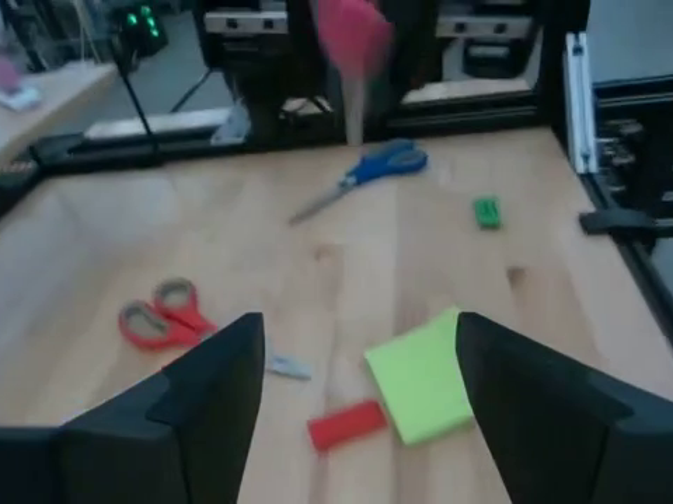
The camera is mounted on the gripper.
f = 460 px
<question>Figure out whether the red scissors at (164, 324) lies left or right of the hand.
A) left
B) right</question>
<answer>A</answer>
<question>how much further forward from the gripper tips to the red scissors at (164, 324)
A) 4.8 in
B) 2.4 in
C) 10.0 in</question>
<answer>C</answer>
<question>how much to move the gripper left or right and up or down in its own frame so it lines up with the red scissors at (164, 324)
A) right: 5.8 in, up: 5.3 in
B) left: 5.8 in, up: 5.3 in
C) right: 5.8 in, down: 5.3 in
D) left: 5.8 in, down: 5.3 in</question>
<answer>D</answer>
